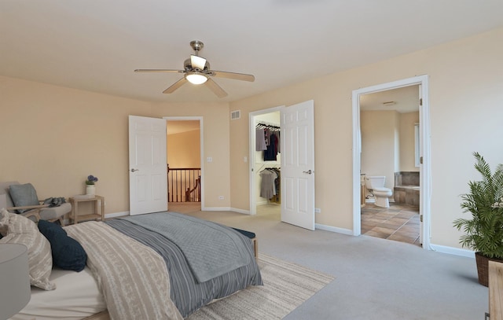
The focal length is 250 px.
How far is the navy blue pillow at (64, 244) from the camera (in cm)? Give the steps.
Endpoints: (39, 220), (83, 269)
Real size: about 39.5 cm
Apparent size = sqrt((83 - 39)^2 + (269 - 220)^2) = 66 px
Distance from the camera = focal length * real size / apparent size = 250 * 39.5 / 66 = 149.6 cm
